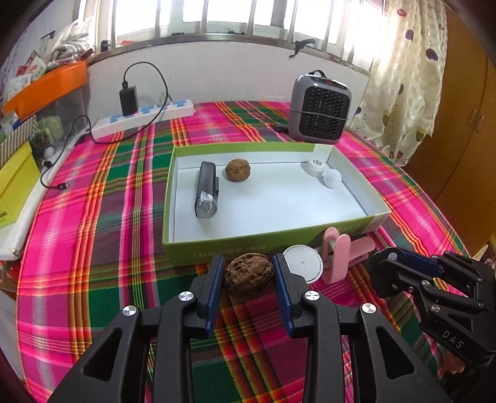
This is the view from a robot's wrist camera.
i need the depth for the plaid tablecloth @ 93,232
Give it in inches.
Depth: 6.4 inches.
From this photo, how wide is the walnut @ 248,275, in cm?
Around 3.0 centimeters, I'd say.
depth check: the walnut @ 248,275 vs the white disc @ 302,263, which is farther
The white disc, it's more distant.
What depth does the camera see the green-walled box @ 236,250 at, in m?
The green-walled box @ 236,250 sits about 0.150 meters away.
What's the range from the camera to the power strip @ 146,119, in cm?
I'd estimate 34.5 centimeters.
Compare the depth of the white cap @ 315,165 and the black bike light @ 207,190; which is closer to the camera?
The black bike light is nearer.
